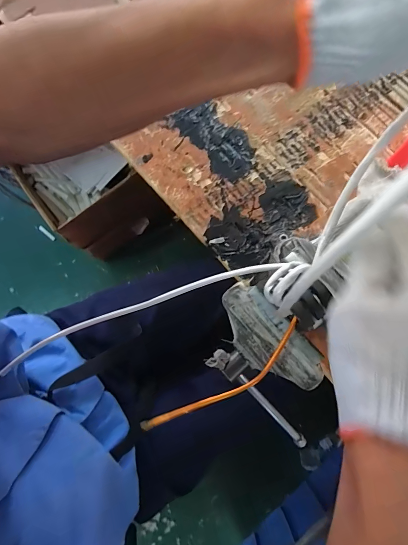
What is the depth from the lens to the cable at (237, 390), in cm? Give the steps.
Edges: (143, 431), (295, 325)
Real size across the view ≈ 14.6 cm
Size in pixels = sqrt((295 - 143)^2 + (431 - 325)^2) = 185 px
Focal length ≈ 320 px
Depth = focal length * real size / size in pixels = 320 * 14.6 / 185 = 25.3 cm
